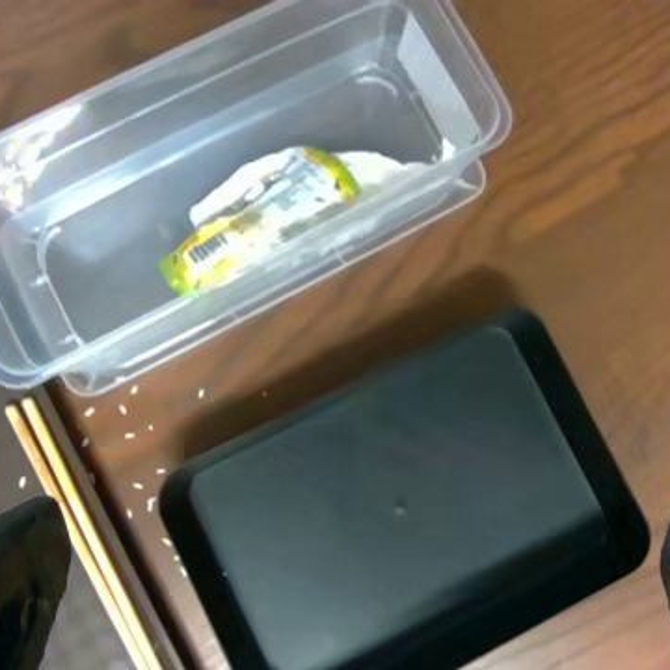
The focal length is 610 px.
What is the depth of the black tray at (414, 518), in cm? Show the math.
Physical size ≈ 27.9 cm
Edges: (208, 616), (598, 434)
Size in the image = sqrt((598 - 208)^2 + (616 - 434)^2) = 430 px
Distance from the camera = focal length * physical size / size in the image = 610 * 27.9 / 430 = 39.6 cm
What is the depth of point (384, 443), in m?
0.41
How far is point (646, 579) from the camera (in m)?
0.41
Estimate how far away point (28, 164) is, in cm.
35.8
